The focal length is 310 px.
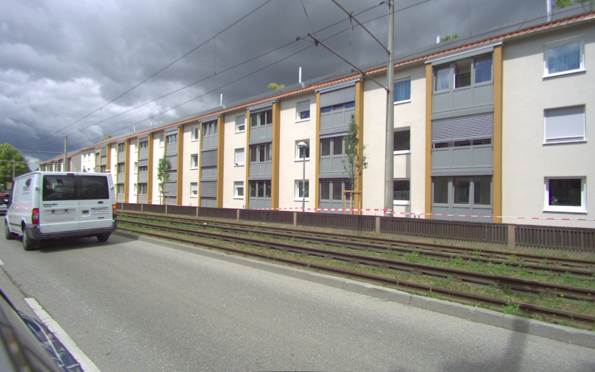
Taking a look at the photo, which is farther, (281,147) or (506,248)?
(281,147)

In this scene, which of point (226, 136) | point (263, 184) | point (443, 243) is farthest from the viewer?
point (226, 136)

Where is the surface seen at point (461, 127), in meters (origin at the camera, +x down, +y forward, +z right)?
(-2.53, 14.05, 7.66)

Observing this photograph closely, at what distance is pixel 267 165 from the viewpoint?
73.8ft

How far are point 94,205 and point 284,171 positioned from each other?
47.8ft

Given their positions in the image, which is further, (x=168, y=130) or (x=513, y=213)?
(x=168, y=130)

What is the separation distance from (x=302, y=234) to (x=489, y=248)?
6.28m

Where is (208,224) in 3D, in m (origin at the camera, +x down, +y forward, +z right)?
(2.11, 16.74, -4.59)

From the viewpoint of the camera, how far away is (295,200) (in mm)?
21315

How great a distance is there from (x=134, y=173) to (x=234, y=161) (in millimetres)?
20198

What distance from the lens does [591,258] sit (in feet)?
24.4

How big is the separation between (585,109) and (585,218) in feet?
13.2

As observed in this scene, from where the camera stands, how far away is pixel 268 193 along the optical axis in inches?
962

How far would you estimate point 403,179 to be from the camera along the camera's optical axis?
16.5m

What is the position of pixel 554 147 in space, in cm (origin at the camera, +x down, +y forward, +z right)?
(-145, 1227, 1037)

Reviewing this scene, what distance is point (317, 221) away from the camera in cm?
1302

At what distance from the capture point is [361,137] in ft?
58.0

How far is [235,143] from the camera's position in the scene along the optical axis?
83.9 ft

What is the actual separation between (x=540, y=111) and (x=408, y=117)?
541 centimetres

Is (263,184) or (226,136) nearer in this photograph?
(263,184)

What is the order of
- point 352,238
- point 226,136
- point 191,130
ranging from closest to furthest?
point 352,238
point 226,136
point 191,130

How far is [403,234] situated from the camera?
1063cm

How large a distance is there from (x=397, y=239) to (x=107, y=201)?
905 cm
